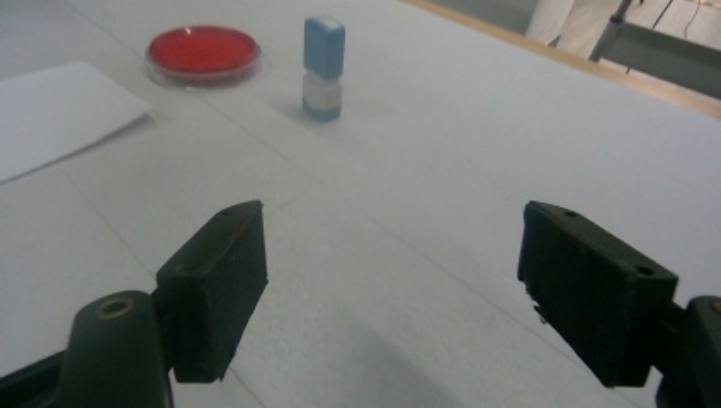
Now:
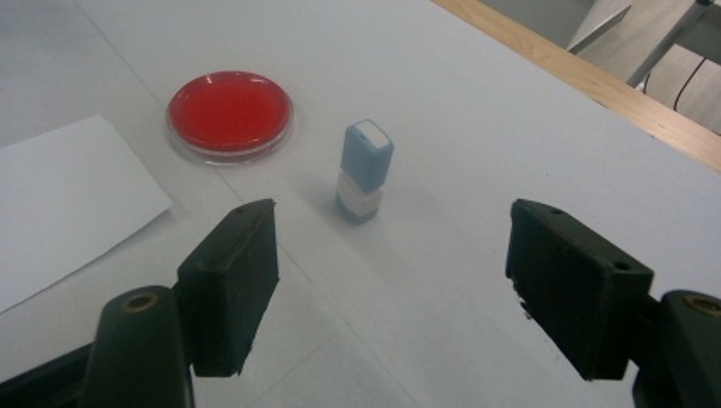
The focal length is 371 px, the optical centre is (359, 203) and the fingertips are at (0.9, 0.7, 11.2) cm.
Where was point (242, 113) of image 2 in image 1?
[215, 50]
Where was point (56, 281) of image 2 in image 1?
[49, 164]
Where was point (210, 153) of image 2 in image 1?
[186, 76]
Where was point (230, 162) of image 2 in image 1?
[206, 86]
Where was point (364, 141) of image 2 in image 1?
[319, 23]
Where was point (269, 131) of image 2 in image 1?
[240, 60]
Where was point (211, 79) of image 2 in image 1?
[186, 29]
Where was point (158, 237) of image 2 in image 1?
[141, 137]
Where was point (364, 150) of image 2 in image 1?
[321, 32]
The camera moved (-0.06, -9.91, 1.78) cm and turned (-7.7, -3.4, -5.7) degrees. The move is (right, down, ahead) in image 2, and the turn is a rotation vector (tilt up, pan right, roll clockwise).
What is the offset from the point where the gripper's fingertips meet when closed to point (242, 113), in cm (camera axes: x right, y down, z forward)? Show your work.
Same point in image 1: (215, 50)
Lens distortion: small
Without the rotation = (215, 50) rotated by (7.7, 3.4, 5.7) degrees = (250, -22)
Shift in y = -22 - 113 = -135 px
Pixels from centre = -22 - 203 = -225 px
Depth = (focal length * move down - pixels from centre * move ahead) / shift = (371 * (-9.91) - (-225) * 1.78) / (-135) = (-3676.61 - (-400.5)) / (-135) = -3276.11 / (-135) = 24.3 cm
Right of the camera = (x - centre x) * depth / focal length = (242 - 359) * 24.3 / 371 = -7.7 cm
Down from the camera = (y - centre y) * depth / focal length = (113 - 203) * 24.3 / 371 = -5.9 cm
Offset = (right, down, depth) - fingertips = (-7.7, -5.9, 24.3) - (0.9, 0.7, 11.2) = (-8.6, -6.6, 13.1) cm
Between the fingers? no
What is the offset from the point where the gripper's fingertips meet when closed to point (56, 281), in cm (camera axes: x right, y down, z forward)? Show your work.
Same point in image 1: (49, 164)
Lens distortion: small
Without the rotation = (49, 164) rotated by (7.7, 3.4, 5.7) degrees = (84, 86)
Shift in y = 86 - 281 = -195 px
Pixels from centre = 86 - 203 = -117 px
Depth = (focal length * move down - pixels from centre * move ahead) / shift = (371 * (-9.91) - (-117) * 1.78) / (-195) = (-3676.61 - (-208.26)) / (-195) = -3468.35 / (-195) = 17.8 cm
Right of the camera: about -14.7 cm
Down from the camera: about 3.8 cm
Offset = (right, down, depth) - fingertips = (-14.7, 3.8, 17.8) - (0.9, 0.7, 11.2) = (-15.6, 3.1, 6.6) cm
Between the fingers? no
